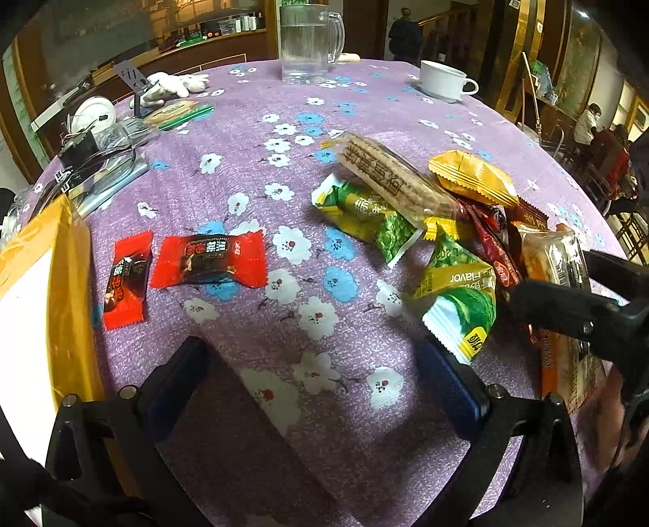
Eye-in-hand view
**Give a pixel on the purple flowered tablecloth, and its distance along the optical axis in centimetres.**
column 252, row 162, 18.9cm

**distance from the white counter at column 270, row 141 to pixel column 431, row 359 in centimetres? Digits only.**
not found

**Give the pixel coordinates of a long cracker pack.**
column 390, row 178

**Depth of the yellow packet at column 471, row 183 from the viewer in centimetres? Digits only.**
12.3

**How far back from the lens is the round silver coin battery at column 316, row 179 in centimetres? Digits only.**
can't see any round silver coin battery

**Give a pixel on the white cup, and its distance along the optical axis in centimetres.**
column 442, row 81, 28.9cm

